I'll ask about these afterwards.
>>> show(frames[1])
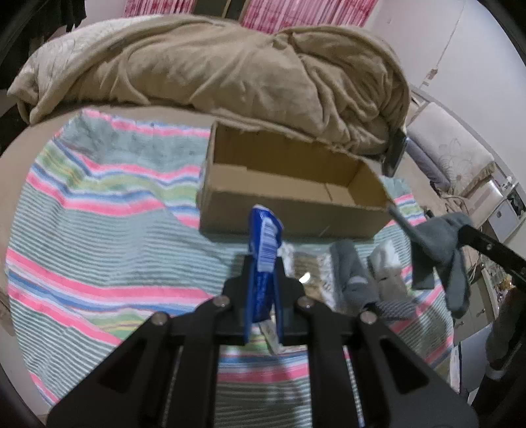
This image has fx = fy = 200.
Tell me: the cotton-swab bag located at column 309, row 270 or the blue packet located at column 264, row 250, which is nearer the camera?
The blue packet
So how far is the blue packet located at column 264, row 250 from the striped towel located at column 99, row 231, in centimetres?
About 18.3 centimetres
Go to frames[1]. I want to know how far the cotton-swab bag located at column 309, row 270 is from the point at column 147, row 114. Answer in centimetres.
About 43.4 centimetres
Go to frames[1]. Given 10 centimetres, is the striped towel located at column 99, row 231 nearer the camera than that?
No
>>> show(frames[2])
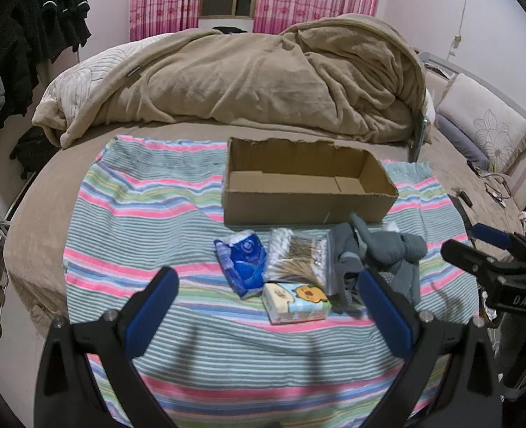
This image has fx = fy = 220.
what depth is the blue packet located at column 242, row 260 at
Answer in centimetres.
About 23.1 centimetres
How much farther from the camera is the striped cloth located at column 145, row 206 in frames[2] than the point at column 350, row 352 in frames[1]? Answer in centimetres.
24.3 centimetres
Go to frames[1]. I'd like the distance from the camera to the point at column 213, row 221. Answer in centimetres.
About 18.8 centimetres
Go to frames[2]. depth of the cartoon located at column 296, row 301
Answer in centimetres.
About 20.3 centimetres
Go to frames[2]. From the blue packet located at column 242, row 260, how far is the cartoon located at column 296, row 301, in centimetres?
About 7.3 centimetres
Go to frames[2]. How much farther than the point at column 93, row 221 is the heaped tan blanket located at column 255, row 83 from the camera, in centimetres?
About 21.9 centimetres
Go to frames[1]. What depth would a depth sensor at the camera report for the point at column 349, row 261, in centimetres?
About 18.7 centimetres
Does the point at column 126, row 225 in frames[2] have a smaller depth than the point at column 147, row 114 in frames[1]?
Yes
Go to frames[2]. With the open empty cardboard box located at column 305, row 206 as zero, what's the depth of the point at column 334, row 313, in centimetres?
About -5.2 centimetres
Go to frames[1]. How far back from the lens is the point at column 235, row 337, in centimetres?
About 6.4 centimetres
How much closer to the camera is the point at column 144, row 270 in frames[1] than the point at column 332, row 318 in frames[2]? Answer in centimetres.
6.5 centimetres
